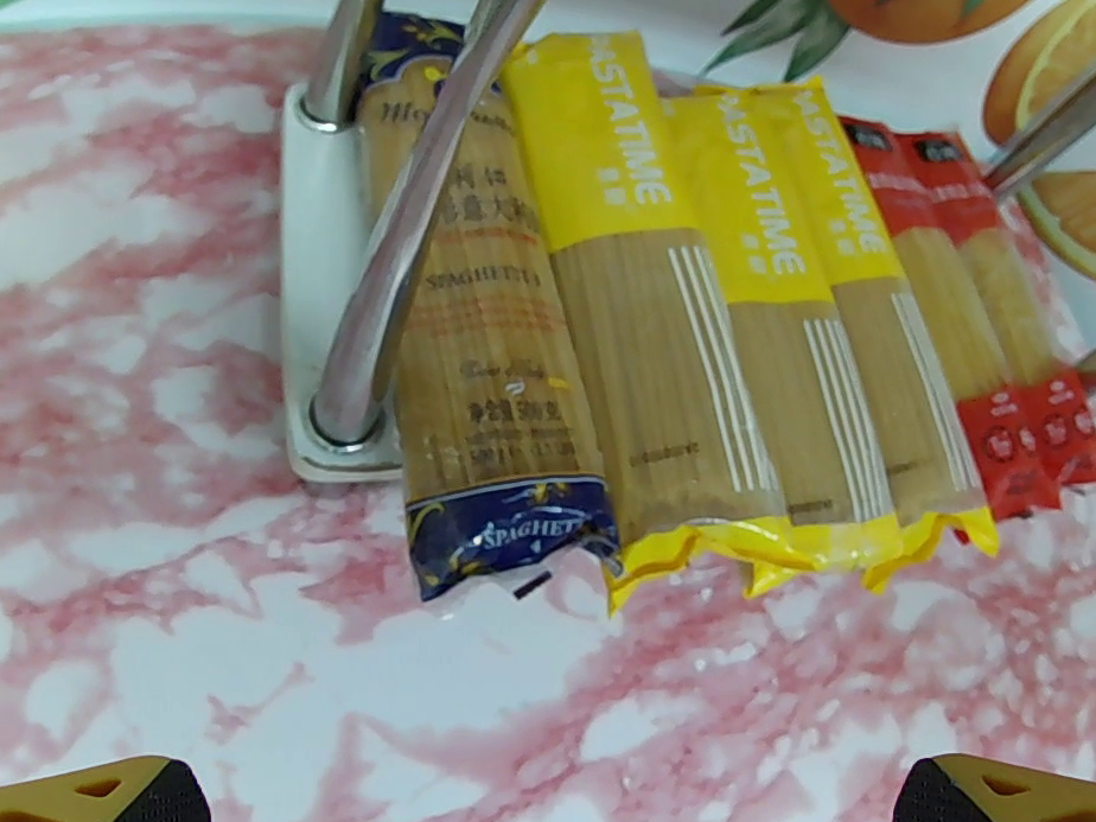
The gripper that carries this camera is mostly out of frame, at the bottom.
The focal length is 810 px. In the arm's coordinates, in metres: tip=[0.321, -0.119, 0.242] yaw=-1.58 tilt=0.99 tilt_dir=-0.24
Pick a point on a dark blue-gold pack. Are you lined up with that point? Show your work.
Dark blue-gold pack: pixel (491, 407)
Going straight down, the gripper lands at: (312, 791)
Error right in the image ~ 0.040 m
Error up in the image ~ 0.126 m
Image right, in the arm's axes = (cos(yaw), sin(yaw)) = (cos(-1.58), sin(-1.58)) = (-0.009, -1.000)
Image up, in the arm's axes = (-sin(yaw), cos(yaw)) = (1.000, -0.009)
Move = error right * image right + error up * image up = 0.040 * (-0.009, -1.000) + 0.126 * (1.000, -0.009) = (0.126, -0.041) m
New position = tip + move = (0.321, -0.119) + (0.126, -0.041) = (0.447, -0.160) m
Length of the move = sqrt(0.126**2 + (-0.041)**2) = 0.133 m
Lined up (within 0.02 m)? 0.133 >= 0.02, so no
